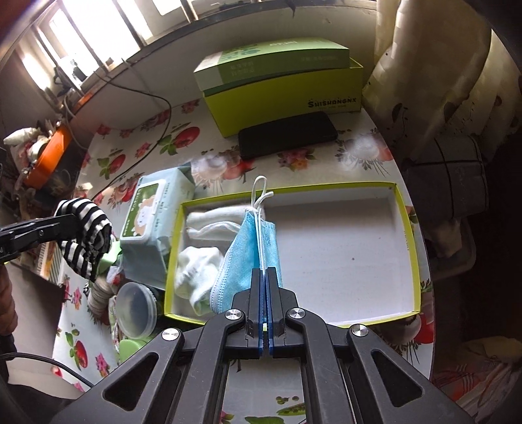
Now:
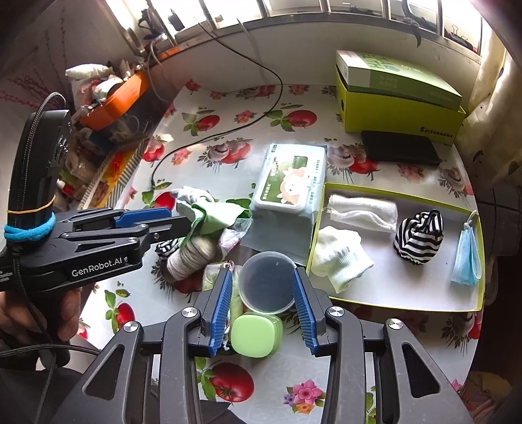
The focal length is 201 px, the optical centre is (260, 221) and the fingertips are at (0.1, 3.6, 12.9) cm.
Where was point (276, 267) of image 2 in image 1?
[135, 296]
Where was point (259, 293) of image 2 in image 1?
[128, 320]
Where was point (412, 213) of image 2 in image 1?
[297, 206]
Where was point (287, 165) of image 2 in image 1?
[143, 197]
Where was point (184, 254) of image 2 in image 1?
[93, 292]
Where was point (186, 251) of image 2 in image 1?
[93, 289]
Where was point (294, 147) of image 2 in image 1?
[155, 175]
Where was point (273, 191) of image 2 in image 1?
[130, 226]
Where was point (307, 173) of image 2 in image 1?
[155, 200]
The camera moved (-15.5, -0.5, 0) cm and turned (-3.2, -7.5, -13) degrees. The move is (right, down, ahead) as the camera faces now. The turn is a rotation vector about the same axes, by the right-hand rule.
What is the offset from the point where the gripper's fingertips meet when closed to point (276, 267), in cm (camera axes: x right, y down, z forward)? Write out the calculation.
In image 1: (135, 296)
Lens distortion: too large to triangulate
Estimated depth ~ 21.6 cm
Right of the camera = (x - centre x) * depth / focal length = (276 - 260) * 21.6 / 201 = 1.7 cm
Down from the camera = (y - centre y) * depth / focal length = (267 - 221) * 21.6 / 201 = 4.9 cm
Offset = (right, down, depth) - fingertips = (1.7, 4.9, 21.6) - (0.1, 3.6, 12.9) = (1.6, 1.3, 8.7) cm
Is that point where the fingertips would close? no
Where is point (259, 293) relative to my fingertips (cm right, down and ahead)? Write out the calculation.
In image 1: (128, 320)
Lens distortion: too large to triangulate
Estimated depth ~ 20.9 cm
Right of the camera ~ -0.2 cm
Down from the camera ~ 7.8 cm
Offset = (right, down, depth) - fingertips = (-0.2, 7.8, 20.9) - (0.1, 3.6, 12.9) = (-0.3, 4.2, 8.0) cm
Is that point where the fingertips would close? no
